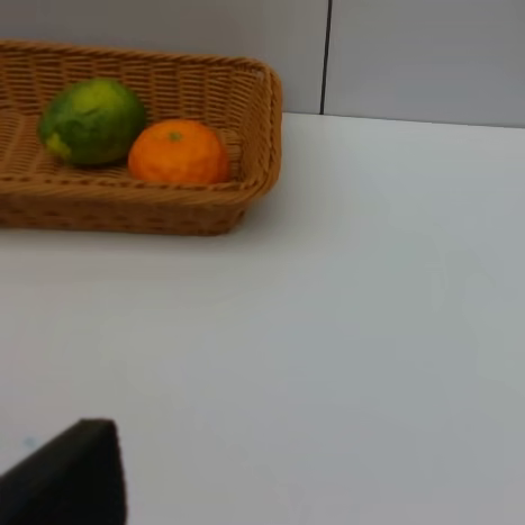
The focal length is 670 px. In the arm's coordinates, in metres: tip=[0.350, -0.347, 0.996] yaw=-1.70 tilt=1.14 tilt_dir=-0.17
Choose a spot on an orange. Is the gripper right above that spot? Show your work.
Orange: at (178, 153)
Going straight down, the gripper lands: below the image
Gap right in the image ~ -0.118 m
Gap up in the image ~ 0.355 m
Image right, in the arm's axes = (cos(yaw), sin(yaw)) = (cos(-1.70), sin(-1.70)) = (-0.129, -0.992)
Image up, in the arm's axes = (-sin(yaw), cos(yaw)) = (0.992, -0.129)
Move = gap right * image right + gap up * image up = -0.118 * (-0.129, -0.992) + 0.355 * (0.992, -0.129) = (0.367, 0.071) m
Target = tip + move = (0.350, -0.347) + (0.367, 0.071) = (0.717, -0.276) m
Distance to move = sqrt(0.367**2 + 0.071**2) = 0.374 m
Lined up (within 0.02 m)? 0.374 >= 0.02, so no
